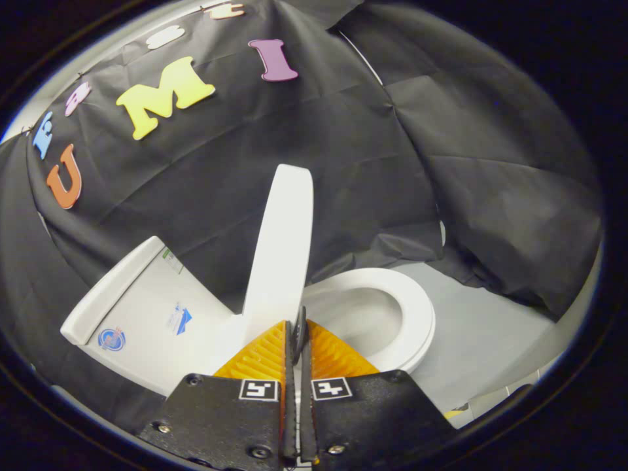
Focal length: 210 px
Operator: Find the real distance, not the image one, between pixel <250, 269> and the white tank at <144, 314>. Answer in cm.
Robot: 75.6
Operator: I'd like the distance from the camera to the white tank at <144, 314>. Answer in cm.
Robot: 25.2
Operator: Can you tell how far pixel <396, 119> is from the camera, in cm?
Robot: 66.9
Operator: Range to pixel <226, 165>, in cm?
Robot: 74.0
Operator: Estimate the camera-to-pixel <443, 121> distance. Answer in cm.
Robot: 47.5
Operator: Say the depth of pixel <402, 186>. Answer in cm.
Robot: 86.2
